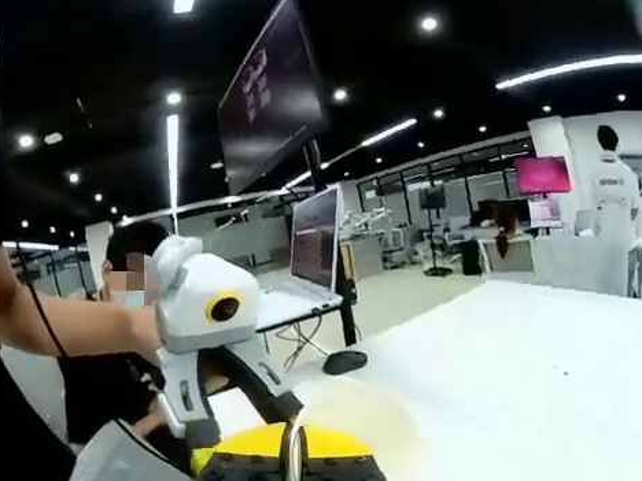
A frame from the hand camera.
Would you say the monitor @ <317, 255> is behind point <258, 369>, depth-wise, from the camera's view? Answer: yes
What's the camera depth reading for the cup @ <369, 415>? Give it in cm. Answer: 12.2 centimeters
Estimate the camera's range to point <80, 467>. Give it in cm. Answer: 13.1 centimeters
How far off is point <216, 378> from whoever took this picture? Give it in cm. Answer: 22.5 centimeters
